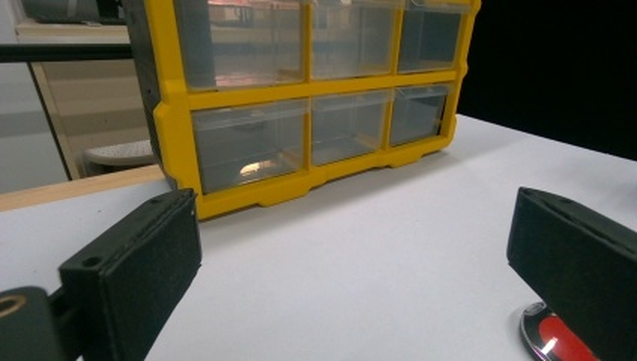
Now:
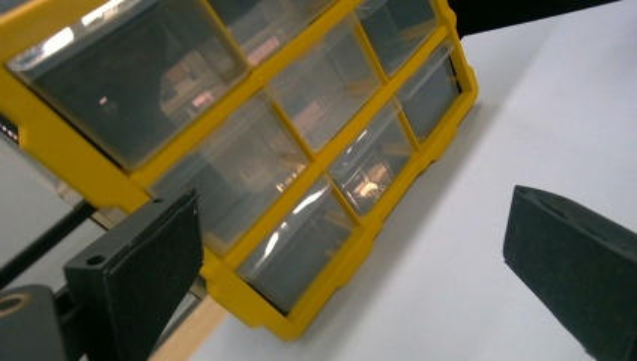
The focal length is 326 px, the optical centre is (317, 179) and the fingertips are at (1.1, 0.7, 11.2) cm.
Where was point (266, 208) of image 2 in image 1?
[248, 85]
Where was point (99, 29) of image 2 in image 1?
out of view
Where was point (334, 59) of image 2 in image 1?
[364, 23]
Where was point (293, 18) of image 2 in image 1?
out of view
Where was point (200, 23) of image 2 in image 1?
out of view
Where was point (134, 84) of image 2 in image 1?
out of view
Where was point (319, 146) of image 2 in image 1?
[318, 77]
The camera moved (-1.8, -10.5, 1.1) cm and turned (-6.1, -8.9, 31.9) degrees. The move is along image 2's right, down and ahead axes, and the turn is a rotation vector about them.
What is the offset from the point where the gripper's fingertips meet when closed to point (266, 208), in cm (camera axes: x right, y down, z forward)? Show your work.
Match in image 1: (248, 85)
Lens distortion: small
Corrected for the turn = (248, 85) rotated by (6.1, 8.9, -31.9) degrees = (248, 89)
Parallax in y = 89 - 208 = -119 px
Pixels from centre = 89 - 179 = -90 px
Depth = (focal length * move down - pixels from centre * move ahead) / parallax = (326 * (-10.5) - (-90) * 1.1) / (-119) = (-3423 - (-99)) / (-119) = -3324 / (-119) = 27.9 cm
Right of the camera = (x - centre x) * depth / focal length = (266 - 317) * 27.9 / 326 = -4.4 cm
Down from the camera = (y - centre y) * depth / focal length = (208 - 179) * 27.9 / 326 = 2.5 cm
Offset = (right, down, depth) - fingertips = (-4.4, 2.5, 27.9) - (1.1, 0.7, 11.2) = (-5.5, 1.8, 16.7) cm
Between the fingers? no
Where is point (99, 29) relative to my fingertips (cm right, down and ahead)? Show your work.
Match in image 1: out of view, so can't triangulate
Depth by eye: about 18.8 cm
Right of the camera: about -12.7 cm
Down from the camera: about -8.8 cm
Offset = (right, down, depth) - fingertips = (-12.7, -8.8, 18.8) - (1.1, 0.7, 11.2) = (-13.8, -9.5, 7.6) cm
Between the fingers? no
